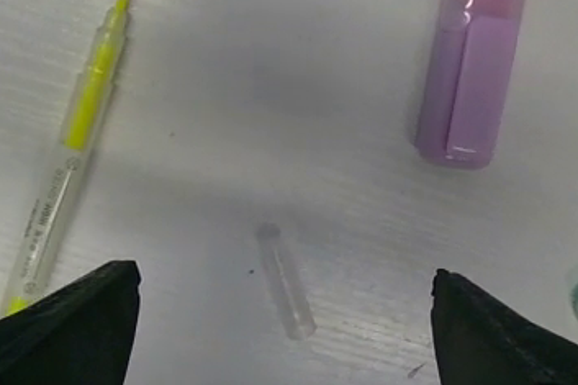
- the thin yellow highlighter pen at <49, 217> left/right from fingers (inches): left 3
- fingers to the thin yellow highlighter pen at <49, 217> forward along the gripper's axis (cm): 4
